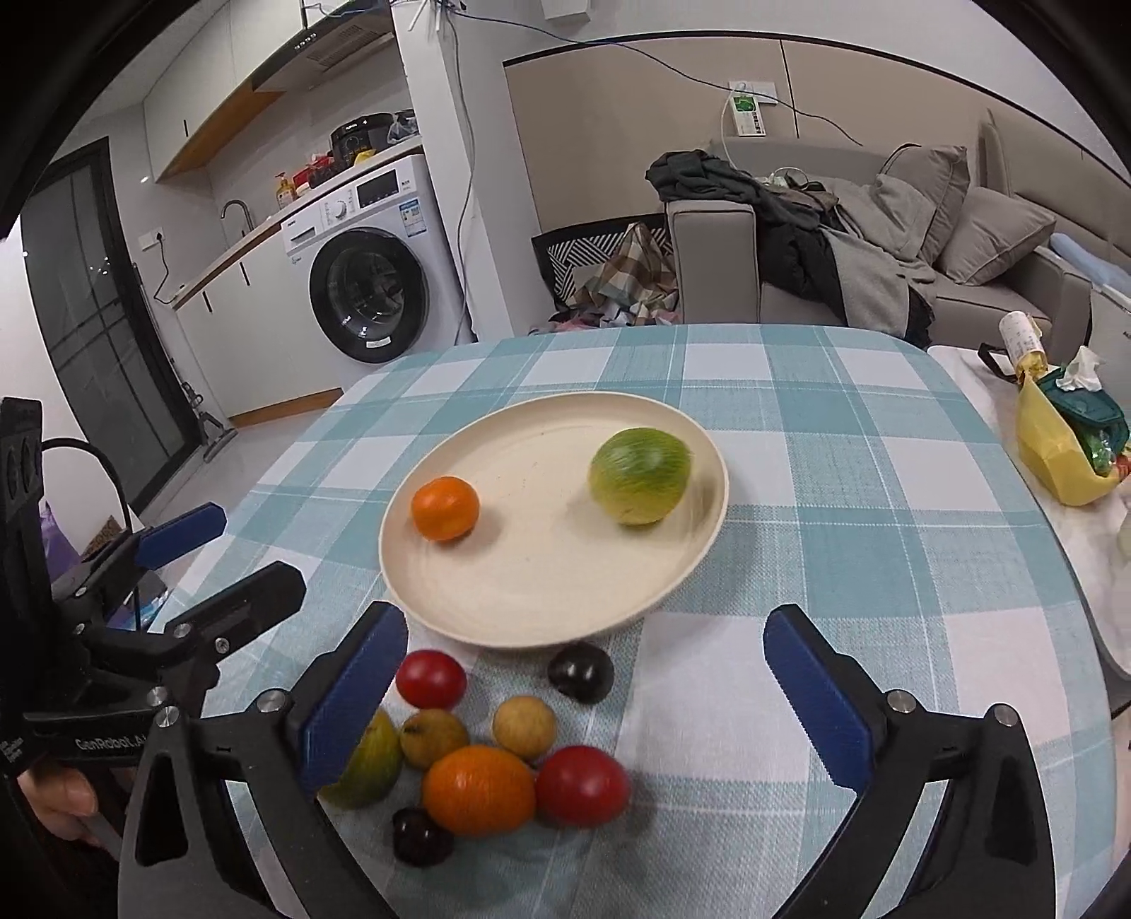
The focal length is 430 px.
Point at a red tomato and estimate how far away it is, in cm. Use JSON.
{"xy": [432, 679], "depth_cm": 16.1}
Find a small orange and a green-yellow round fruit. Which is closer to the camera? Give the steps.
Small orange: pixel (446, 508), depth ~ 23.3 cm
Green-yellow round fruit: pixel (640, 474), depth ~ 21.1 cm
Depths: 21.1 < 23.3
Closer: green-yellow round fruit
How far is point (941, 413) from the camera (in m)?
0.264
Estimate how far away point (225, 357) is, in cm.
173.7
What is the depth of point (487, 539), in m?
0.247
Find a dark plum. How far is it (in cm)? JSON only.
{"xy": [582, 672], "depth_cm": 15.8}
